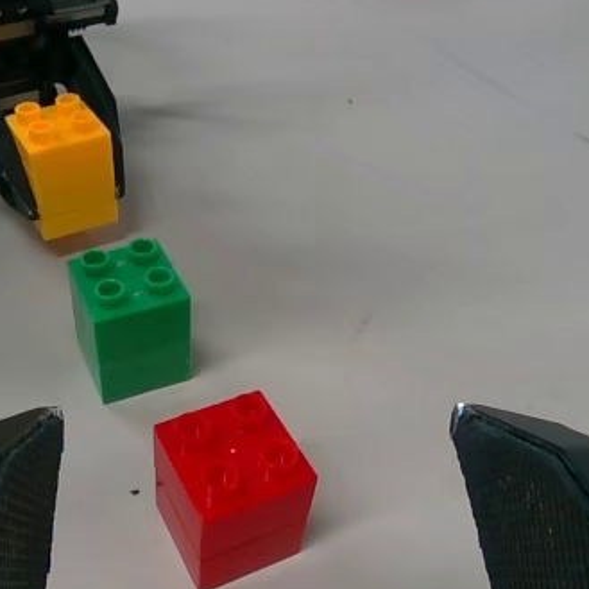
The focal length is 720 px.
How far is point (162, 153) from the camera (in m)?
0.34
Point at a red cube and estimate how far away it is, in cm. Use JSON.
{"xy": [233, 477], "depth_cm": 16.9}
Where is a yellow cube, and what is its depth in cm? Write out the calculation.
Position in the image: (63, 138)
Edges: (52, 105), (87, 227)
Size in pixels = sqrt((87 - 52)^2 + (227 - 105)^2) = 127 px
Physical size: about 4.6 cm
Depth = focal length * physical size / size in pixels = 720 * 4.6 / 127 = 26.1 cm
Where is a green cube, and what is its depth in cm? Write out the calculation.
Position in the image: (131, 298)
Edges: (117, 249), (152, 388)
Size in pixels = sqrt((152 - 117)^2 + (388 - 249)^2) = 143 px
Physical size: about 4.6 cm
Depth = focal length * physical size / size in pixels = 720 * 4.6 / 143 = 23.2 cm
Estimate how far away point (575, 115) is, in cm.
38.9
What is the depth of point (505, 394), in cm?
24.1
